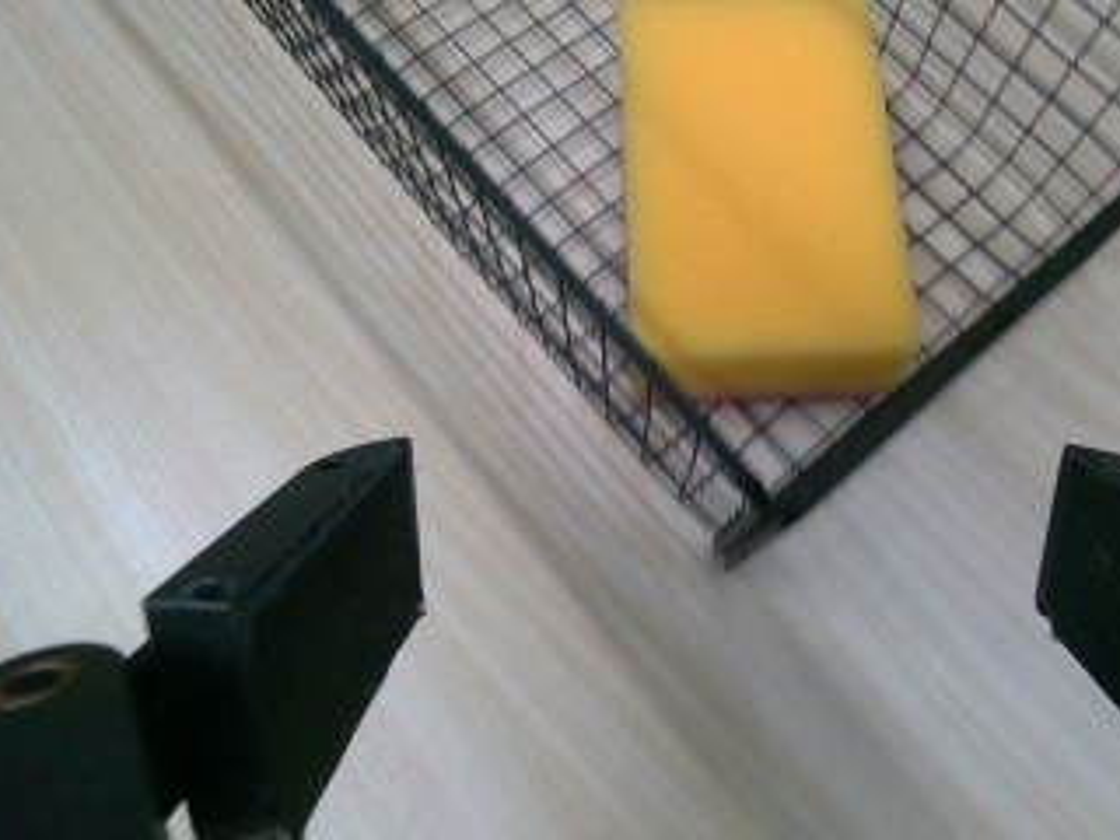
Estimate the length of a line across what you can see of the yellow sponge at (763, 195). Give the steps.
Actual size ≈ 6.8 cm
Edge pixels: (626, 201), (896, 191)
Apparent size = √((896 − 626)² + (201 − 191)²) = 270 px
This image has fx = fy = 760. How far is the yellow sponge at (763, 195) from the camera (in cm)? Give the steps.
Distance from the camera = focal length × actual size ÷ apparent size = 760 × 6.8 ÷ 270 = 19.1 cm
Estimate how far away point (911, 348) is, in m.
0.182
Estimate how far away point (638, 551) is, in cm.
19.6
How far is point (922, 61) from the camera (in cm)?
24.2
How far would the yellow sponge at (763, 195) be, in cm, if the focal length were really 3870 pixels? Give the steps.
Distance from the camera = focal length × actual size ÷ apparent size = 3870 × 6.8 ÷ 270 = 97.5 cm
